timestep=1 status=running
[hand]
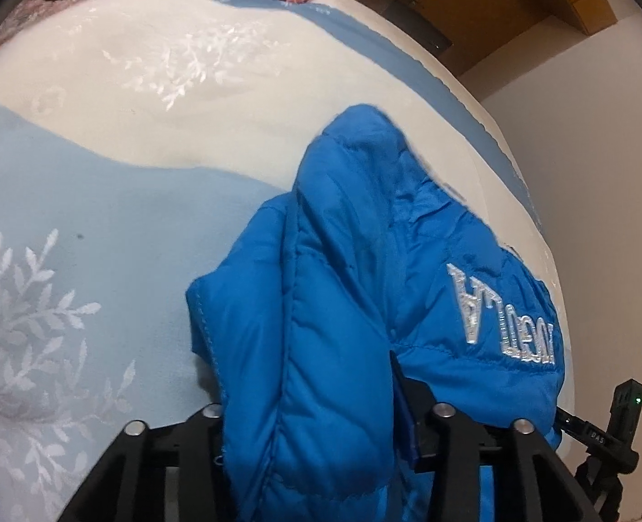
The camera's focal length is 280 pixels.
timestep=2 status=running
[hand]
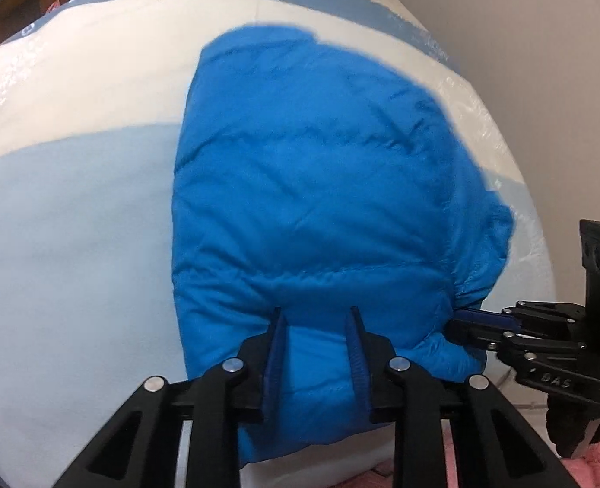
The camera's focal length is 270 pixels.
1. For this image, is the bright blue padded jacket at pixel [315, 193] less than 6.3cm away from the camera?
No
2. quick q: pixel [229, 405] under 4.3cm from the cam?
No
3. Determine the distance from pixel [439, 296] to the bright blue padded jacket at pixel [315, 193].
8.6cm
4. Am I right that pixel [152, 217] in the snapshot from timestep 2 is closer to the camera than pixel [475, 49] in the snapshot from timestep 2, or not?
Yes
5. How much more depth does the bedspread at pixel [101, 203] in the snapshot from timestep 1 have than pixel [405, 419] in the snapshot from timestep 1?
3.1cm
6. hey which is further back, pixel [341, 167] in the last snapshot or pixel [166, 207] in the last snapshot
Pixel [166, 207] in the last snapshot
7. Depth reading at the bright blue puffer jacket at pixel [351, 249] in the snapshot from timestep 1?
9.9cm
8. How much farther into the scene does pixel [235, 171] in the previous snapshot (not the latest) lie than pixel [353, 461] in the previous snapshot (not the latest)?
8.9cm
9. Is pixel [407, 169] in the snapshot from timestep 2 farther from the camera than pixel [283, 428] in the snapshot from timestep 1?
Yes
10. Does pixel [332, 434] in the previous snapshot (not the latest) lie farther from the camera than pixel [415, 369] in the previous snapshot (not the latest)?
No
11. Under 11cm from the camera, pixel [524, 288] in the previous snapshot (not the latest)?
No
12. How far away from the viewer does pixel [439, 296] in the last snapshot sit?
12.7cm
